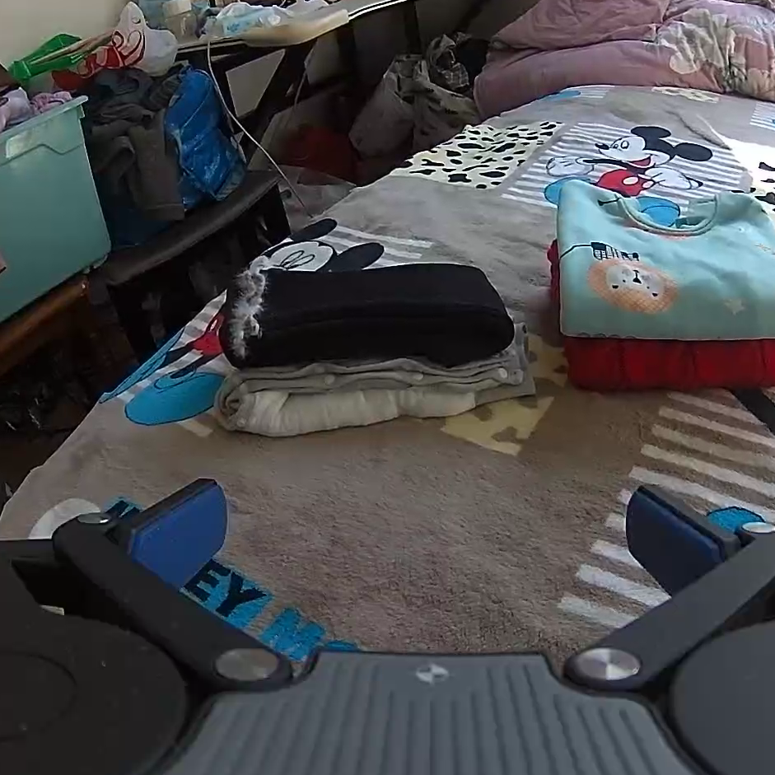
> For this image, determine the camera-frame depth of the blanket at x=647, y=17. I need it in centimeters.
That's 123.2 cm.
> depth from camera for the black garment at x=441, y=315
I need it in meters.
Close to 0.472 m.
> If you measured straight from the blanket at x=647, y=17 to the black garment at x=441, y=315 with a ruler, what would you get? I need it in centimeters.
They're about 117.5 cm apart.
